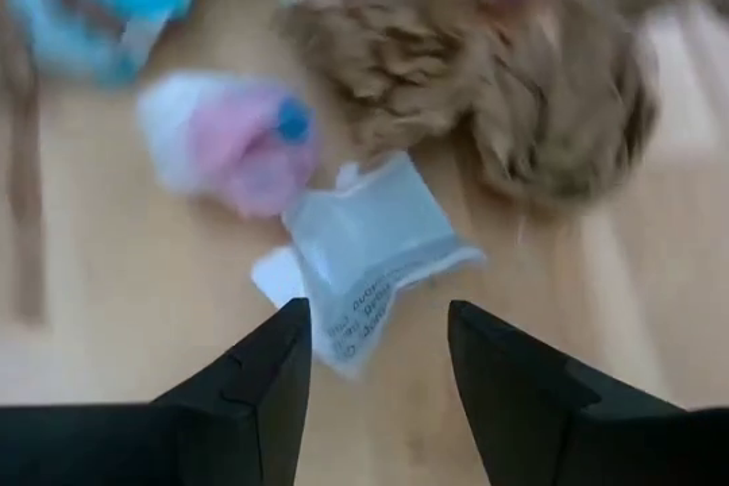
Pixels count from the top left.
<question>Gripper-to-trash at [227, 123] alignment offset, please. Give it in cm. Answer in JSON. Positive means left and down.</question>
<answer>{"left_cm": 4.1, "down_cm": -4.7}</answer>
<question>What advance is still needed to bring the fingertips level with the trash at [227, 123]? Give it in cm. Answer in JSON.</question>
<answer>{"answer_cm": 2.1}</answer>
